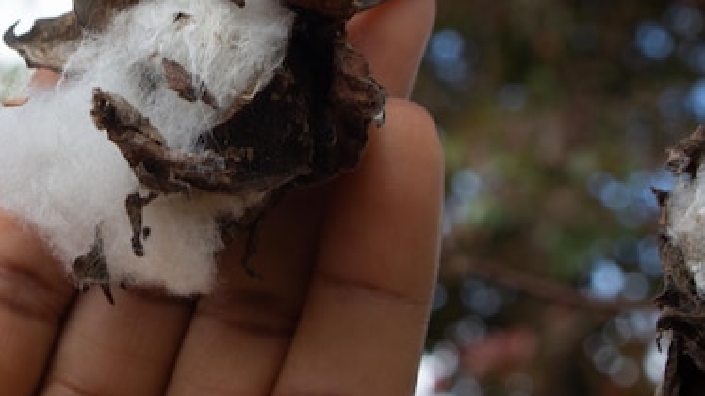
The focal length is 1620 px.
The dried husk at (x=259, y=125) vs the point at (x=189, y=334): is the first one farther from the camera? no
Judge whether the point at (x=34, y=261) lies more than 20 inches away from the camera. no
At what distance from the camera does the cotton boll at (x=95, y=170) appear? ~22.6 centimetres
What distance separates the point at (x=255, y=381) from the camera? ~25.7 centimetres
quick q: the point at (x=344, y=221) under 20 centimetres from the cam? no
